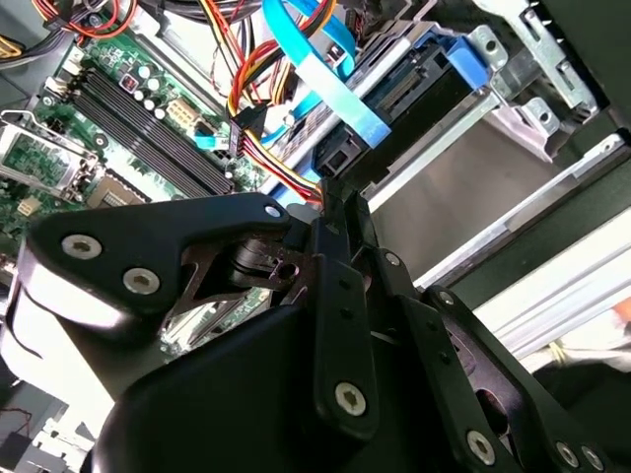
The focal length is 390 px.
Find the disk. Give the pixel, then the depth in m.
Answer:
(414,99), 0.153 m

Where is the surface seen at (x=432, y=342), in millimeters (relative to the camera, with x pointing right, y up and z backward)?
(27, -25, -88)

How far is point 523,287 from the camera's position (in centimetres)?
38.4

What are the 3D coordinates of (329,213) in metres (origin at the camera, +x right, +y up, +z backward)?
(0.005, 0.007, -0.130)

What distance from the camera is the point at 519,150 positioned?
0.707ft

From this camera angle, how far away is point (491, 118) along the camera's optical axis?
0.216m

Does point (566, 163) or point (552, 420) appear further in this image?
point (566, 163)

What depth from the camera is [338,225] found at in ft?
0.410

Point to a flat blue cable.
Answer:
[325,83]

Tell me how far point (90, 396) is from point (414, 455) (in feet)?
0.188

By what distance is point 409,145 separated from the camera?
163 mm

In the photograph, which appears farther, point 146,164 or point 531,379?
point 146,164

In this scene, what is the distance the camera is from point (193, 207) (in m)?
0.096

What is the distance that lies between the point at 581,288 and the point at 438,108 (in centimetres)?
32.8

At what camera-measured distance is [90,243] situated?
0.071 metres

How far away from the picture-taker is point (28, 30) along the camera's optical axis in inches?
10.82

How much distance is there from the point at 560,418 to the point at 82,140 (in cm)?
34.3

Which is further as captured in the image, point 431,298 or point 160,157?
point 160,157

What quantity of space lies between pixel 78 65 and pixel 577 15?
0.284 meters
